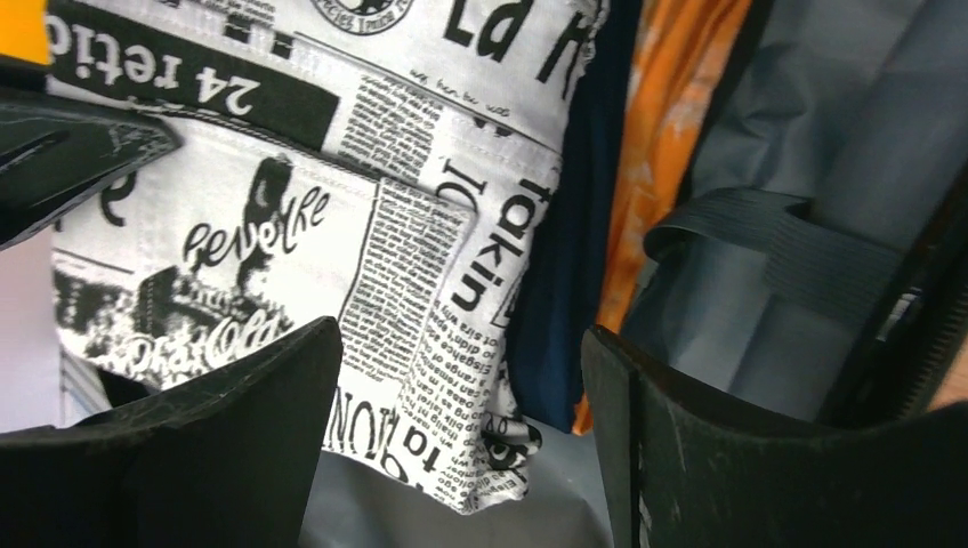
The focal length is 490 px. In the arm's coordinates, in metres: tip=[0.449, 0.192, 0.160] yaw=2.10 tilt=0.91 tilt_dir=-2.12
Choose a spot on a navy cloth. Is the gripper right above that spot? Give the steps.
Navy cloth: at (559, 297)
Where the gripper would land: (520, 308)
Offset right in the picture ≈ 0.008 m
Offset up in the picture ≈ 0.002 m
Picture right, in the arm's axes = (cos(yaw), sin(yaw)) = (cos(2.10), sin(2.10)) = (-0.505, 0.863)
Picture up, in the arm's axes = (-sin(yaw), cos(yaw)) = (-0.863, -0.505)
Move = offset right · picture right + offset up · picture up = 0.008 · (-0.505, 0.863) + 0.002 · (-0.863, -0.505) = (-0.006, 0.006) m
Target = tip + move = (0.449, 0.192) + (-0.006, 0.006) = (0.443, 0.198) m
Distance to move = √((-0.006)² + 0.006²) = 0.008 m
Lined up (within 0.02 m)? 0.008 < 0.02, so yes
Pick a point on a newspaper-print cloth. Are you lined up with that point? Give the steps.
Newspaper-print cloth: at (344, 202)
Where the gripper would land: (520, 308)
Offset right in the picture ≈ -0.068 m
Offset up in the picture ≈ 0.040 m
Picture right, in the arm's axes = (cos(yaw), sin(yaw)) = (cos(2.10), sin(2.10)) = (-0.505, 0.863)
Picture up, in the arm's axes = (-sin(yaw), cos(yaw)) = (-0.863, -0.505)
Move = offset right · picture right + offset up · picture up = -0.068 · (-0.505, 0.863) + 0.040 · (-0.863, -0.505) = (0.000, -0.079) m
Target = tip + move = (0.449, 0.192) + (0.000, -0.079) = (0.449, 0.113) m
Distance to move = √(0.000² + (-0.079)²) = 0.079 m
Lined up (within 0.02 m)? 0.079 ≥ 0.02, so no
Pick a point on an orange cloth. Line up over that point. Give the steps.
Orange cloth: at (687, 27)
Where the gripper would land: (520, 308)
Offset right in the picture ≈ 0.049 m
Offset up in the picture ≈ 0.106 m
Picture right, in the arm's axes = (cos(yaw), sin(yaw)) = (cos(2.10), sin(2.10)) = (-0.505, 0.863)
Picture up, in the arm's axes = (-sin(yaw), cos(yaw)) = (-0.863, -0.505)
Move = offset right · picture right + offset up · picture up = 0.049 · (-0.505, 0.863) + 0.106 · (-0.863, -0.505) = (-0.116, -0.011) m
Target = tip + move = (0.449, 0.192) + (-0.116, -0.011) = (0.333, 0.181) m
Distance to move = √((-0.116)² + (-0.011)²) = 0.117 m
Lined up before moving (within 0.02 m)? 0.117 ≥ 0.02, so no
